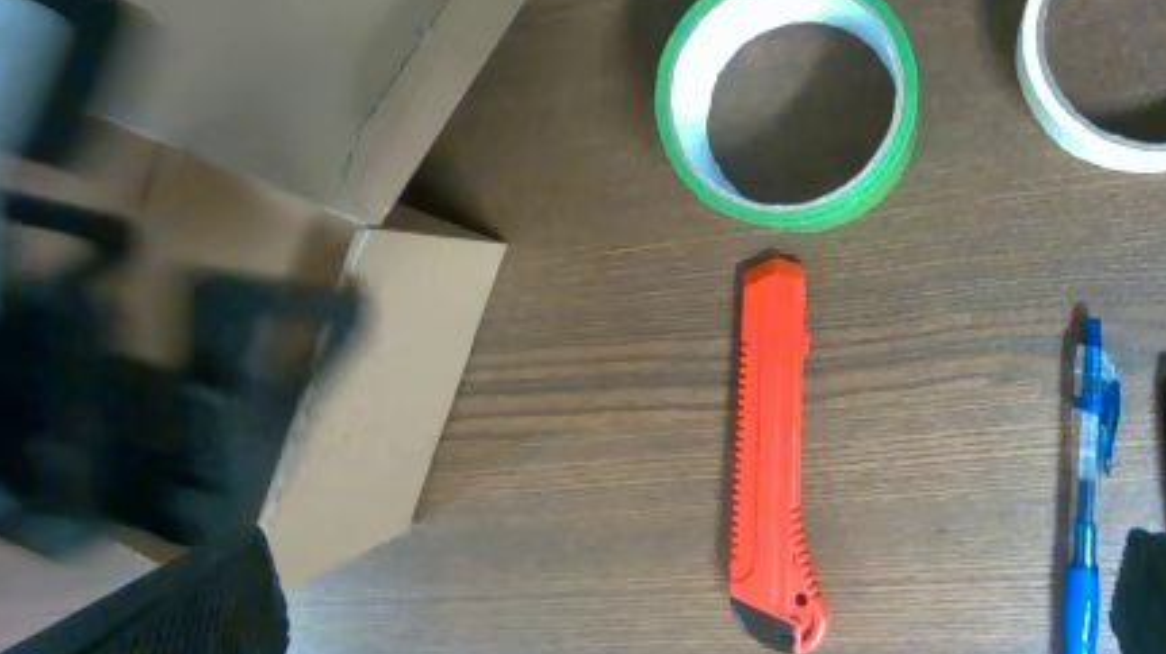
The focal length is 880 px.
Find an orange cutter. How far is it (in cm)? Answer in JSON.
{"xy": [777, 595], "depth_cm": 33.1}
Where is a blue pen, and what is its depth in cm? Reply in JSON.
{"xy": [1097, 374], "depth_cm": 31.1}
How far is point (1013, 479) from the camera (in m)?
0.324
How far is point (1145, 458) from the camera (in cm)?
31.4
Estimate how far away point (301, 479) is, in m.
0.288
